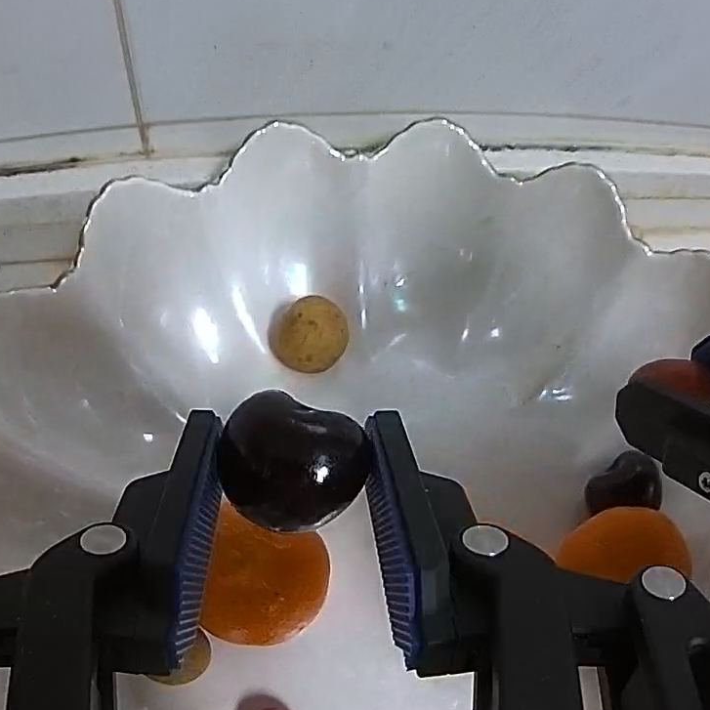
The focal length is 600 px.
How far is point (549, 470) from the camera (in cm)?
20.1
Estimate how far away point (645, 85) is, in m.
0.231
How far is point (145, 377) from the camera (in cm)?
19.9
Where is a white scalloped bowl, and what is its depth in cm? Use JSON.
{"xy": [503, 305], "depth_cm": 23.0}
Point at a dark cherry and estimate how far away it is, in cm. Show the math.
Location: (291, 464)
Edges: (222, 440), (359, 491)
Span in the image = √((359 − 222)² + (491 − 440)²) = 146 px
Actual span ≈ 2.7 cm
Depth = focal length × actual span / span in the image = 600 × 2.7 / 146 = 11.1 cm
